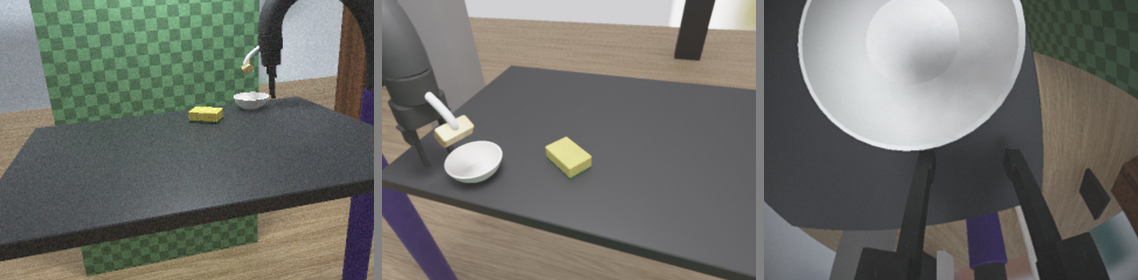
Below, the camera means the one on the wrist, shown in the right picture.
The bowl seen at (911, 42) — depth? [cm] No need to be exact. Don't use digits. Nine centimetres
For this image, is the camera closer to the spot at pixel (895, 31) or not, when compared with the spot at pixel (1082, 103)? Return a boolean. True
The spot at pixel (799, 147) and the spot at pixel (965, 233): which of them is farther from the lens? The spot at pixel (965, 233)
